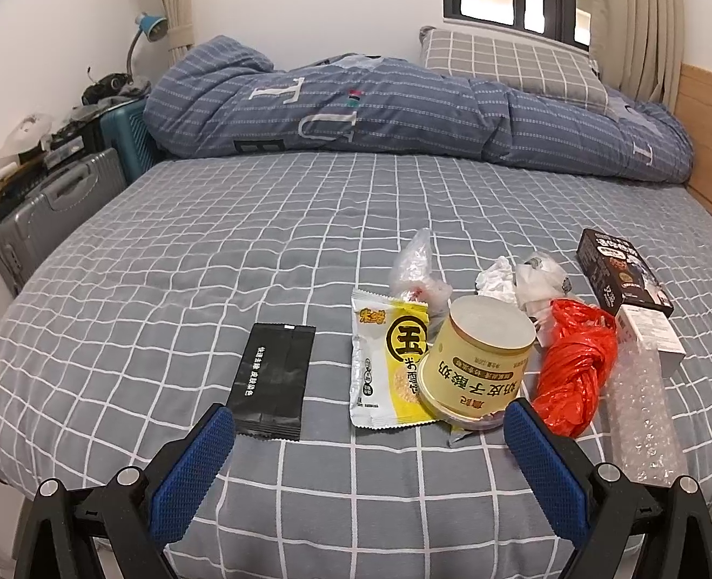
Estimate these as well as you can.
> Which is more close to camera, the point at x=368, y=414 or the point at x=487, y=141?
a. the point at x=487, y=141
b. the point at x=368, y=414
b
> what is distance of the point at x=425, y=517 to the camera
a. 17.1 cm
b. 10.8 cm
a
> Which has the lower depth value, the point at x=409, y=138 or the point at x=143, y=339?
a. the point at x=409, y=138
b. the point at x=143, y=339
b
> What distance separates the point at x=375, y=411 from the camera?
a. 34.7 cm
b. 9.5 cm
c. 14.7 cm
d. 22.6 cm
d
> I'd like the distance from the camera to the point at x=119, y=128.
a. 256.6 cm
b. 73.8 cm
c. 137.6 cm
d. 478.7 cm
b
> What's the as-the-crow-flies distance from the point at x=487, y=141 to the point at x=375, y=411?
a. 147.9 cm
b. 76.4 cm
b
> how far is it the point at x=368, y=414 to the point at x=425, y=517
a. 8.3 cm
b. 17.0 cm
a
